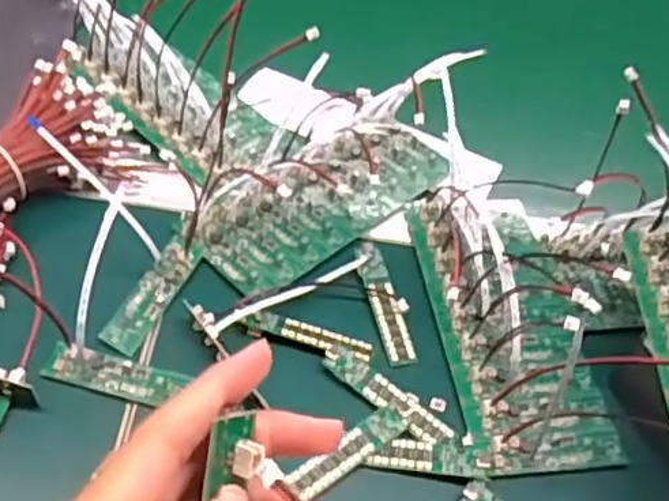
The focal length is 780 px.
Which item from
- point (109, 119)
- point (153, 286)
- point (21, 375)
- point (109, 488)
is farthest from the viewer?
point (109, 119)

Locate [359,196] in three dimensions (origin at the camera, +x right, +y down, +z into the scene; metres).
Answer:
(0.017, -0.037, 0.539)

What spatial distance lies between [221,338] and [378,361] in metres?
0.092

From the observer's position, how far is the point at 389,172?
0.557m

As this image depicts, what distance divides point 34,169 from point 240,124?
0.502 ft

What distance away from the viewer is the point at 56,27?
617mm

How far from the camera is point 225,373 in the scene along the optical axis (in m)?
0.211

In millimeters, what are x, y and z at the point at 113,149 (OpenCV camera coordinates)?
(-146, -67, 509)

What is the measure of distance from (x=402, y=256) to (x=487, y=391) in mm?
106

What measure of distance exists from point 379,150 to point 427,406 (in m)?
0.206

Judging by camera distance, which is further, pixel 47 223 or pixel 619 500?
pixel 47 223

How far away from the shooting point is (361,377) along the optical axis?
17.39 inches

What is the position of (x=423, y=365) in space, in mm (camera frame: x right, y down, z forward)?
(52, 67, 459)

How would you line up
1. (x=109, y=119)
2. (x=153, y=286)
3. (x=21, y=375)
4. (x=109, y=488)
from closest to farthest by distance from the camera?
(x=109, y=488)
(x=21, y=375)
(x=153, y=286)
(x=109, y=119)

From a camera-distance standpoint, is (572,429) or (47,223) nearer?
(572,429)

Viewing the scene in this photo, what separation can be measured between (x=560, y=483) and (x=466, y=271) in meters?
0.134

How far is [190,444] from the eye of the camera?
201 mm

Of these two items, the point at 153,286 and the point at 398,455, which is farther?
the point at 153,286

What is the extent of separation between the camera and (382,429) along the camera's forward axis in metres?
0.423

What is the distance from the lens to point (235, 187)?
20.26 inches

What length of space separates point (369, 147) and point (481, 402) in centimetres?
21.3

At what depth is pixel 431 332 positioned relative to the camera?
0.474m

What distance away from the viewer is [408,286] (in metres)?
0.490
